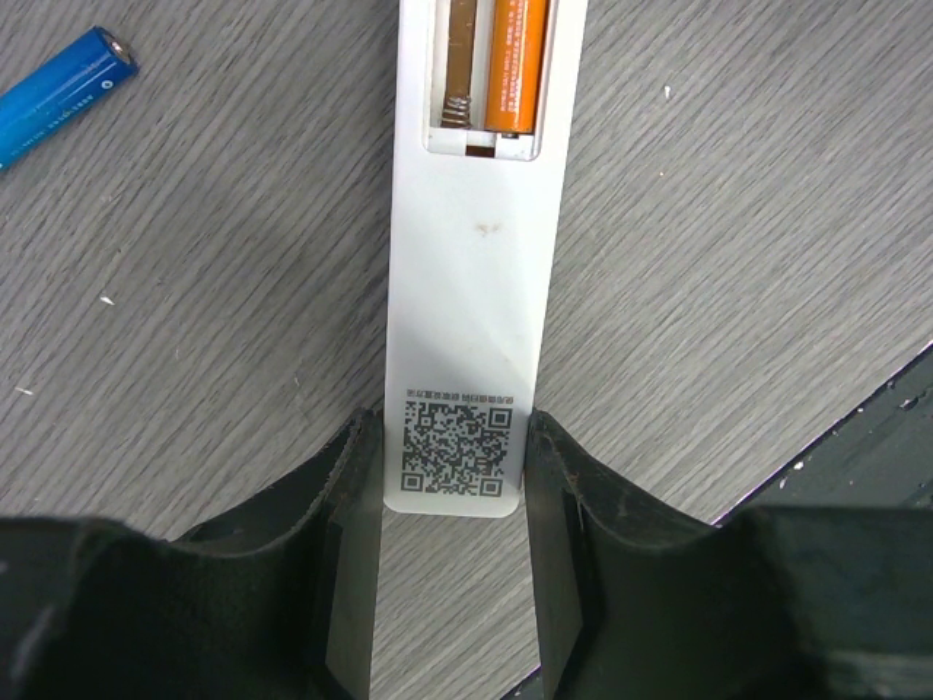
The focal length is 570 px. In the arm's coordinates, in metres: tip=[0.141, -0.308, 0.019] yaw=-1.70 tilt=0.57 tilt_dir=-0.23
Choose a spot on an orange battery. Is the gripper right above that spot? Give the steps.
Orange battery: at (519, 25)
Going straight down, the gripper lands at: (455, 423)
Error right in the picture ≈ 0.012 m
Error up in the picture ≈ 0.090 m
Picture right, in the arm's axes = (cos(yaw), sin(yaw)) = (cos(-1.70), sin(-1.70)) = (-0.129, -0.992)
Picture up, in the arm's axes = (-sin(yaw), cos(yaw)) = (0.992, -0.129)
Move = error right × picture right + error up × picture up = 0.012 × (-0.129, -0.992) + 0.090 × (0.992, -0.129) = (0.088, -0.024) m
Target = tip + move = (0.141, -0.308) + (0.088, -0.024) = (0.229, -0.332) m
Length of the move = √(0.088² + (-0.024)²) = 0.091 m
Lined up (within 0.02 m)? 0.091 ≥ 0.02, so no
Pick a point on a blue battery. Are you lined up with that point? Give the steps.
Blue battery: at (98, 61)
Going straight down, the gripper lands at: (455, 423)
Error right in the picture ≈ -0.072 m
Error up in the picture ≈ 0.084 m
Picture right, in the arm's axes = (cos(yaw), sin(yaw)) = (cos(-1.70), sin(-1.70)) = (-0.129, -0.992)
Picture up, in the arm's axes = (-sin(yaw), cos(yaw)) = (0.992, -0.129)
Move = error right × picture right + error up × picture up = -0.072 × (-0.129, -0.992) + 0.084 × (0.992, -0.129) = (0.093, 0.061) m
Target = tip + move = (0.141, -0.308) + (0.093, 0.061) = (0.234, -0.247) m
Length of the move = √(0.093² + 0.061²) = 0.111 m
Lined up (within 0.02 m)? 0.111 ≥ 0.02, so no
